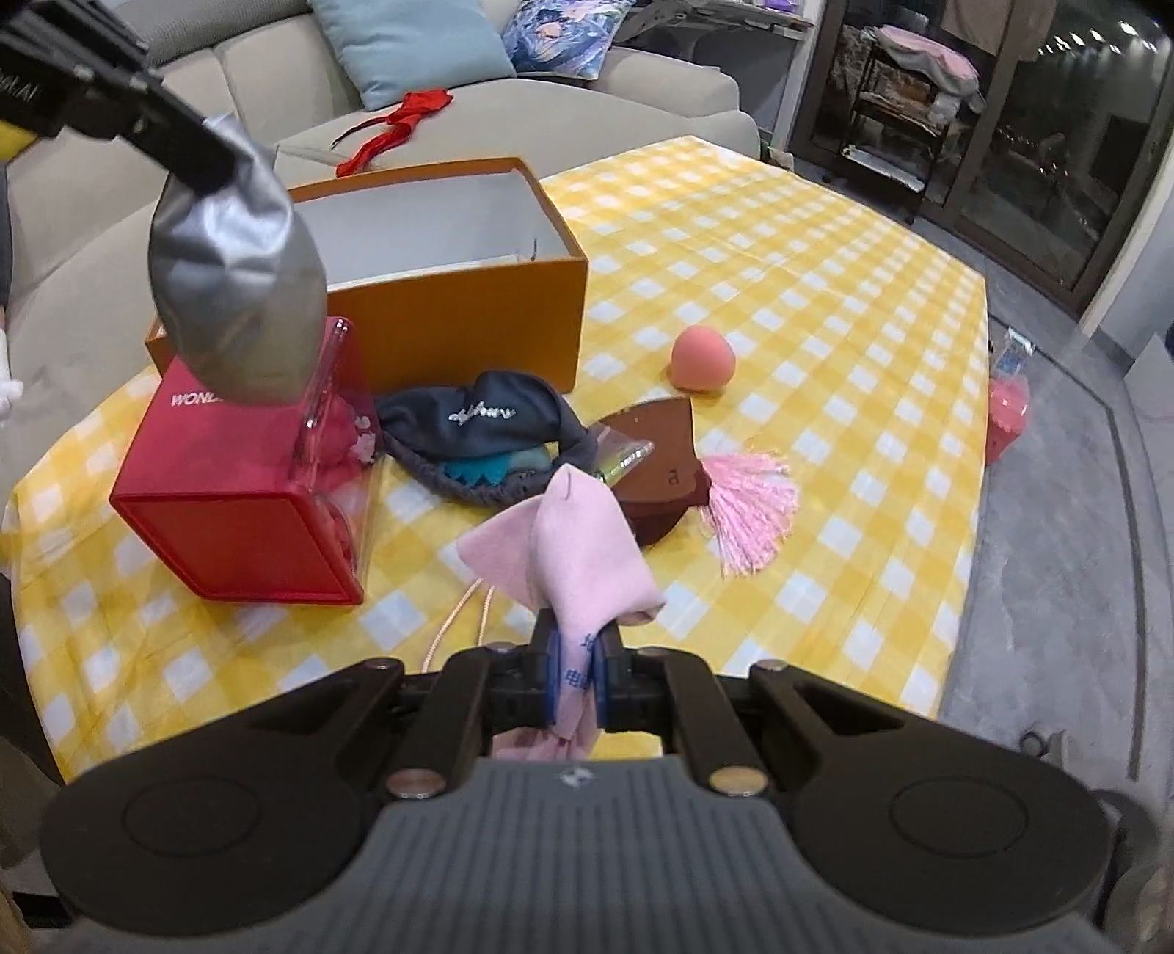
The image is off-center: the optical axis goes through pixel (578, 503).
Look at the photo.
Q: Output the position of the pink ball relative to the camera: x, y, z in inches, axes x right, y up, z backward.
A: (3.8, 4.0, -15.9)
